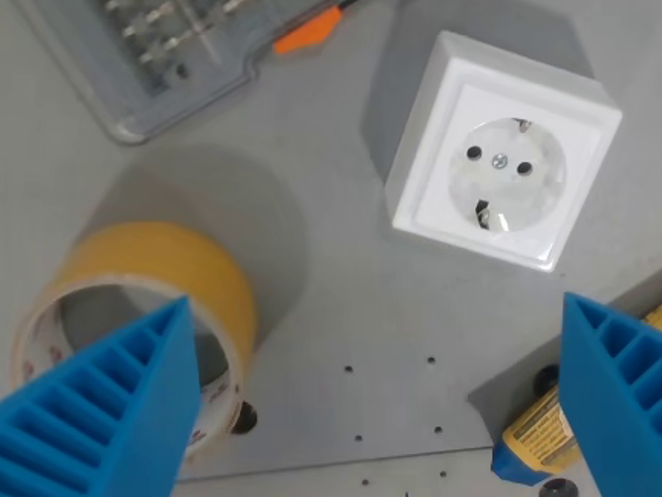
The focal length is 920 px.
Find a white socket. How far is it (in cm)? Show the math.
Location: (508, 136)
Opposite edges: (471, 249), (533, 62)
Span in pixels = √((533 - 471)² + (249 - 62)²) = 197 px
Real span ≈ 7.0 cm
Depth = focal length · real span / span in pixels = 920 · 7.0 / 197 = 32.7 cm
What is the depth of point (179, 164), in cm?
35.7
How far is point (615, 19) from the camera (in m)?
0.337
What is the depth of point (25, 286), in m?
0.379
